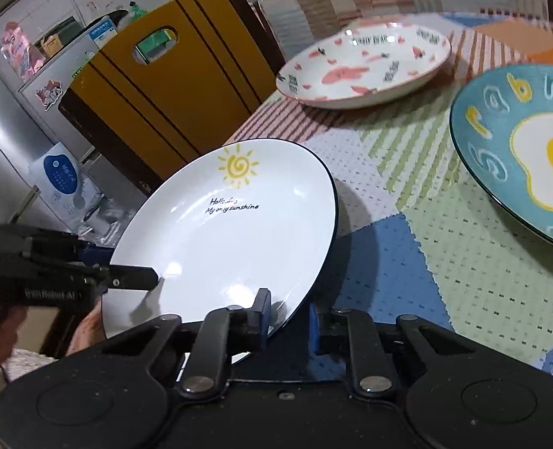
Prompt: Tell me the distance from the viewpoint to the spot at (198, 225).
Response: 23.7 cm

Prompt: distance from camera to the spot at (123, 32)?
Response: 40.2 cm

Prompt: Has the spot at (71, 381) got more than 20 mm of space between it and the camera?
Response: Yes

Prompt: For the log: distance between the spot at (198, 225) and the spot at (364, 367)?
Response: 19.6 cm

